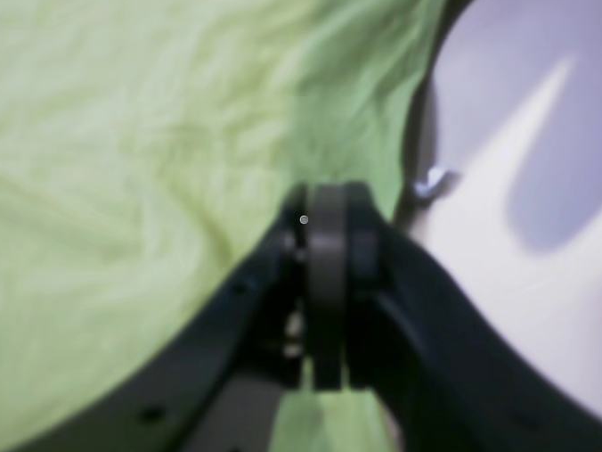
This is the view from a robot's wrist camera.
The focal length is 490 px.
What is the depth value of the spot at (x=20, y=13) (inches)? 11.9 inches
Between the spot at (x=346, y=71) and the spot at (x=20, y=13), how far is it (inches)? 8.1 inches
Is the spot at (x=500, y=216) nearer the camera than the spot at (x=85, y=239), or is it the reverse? the spot at (x=500, y=216)
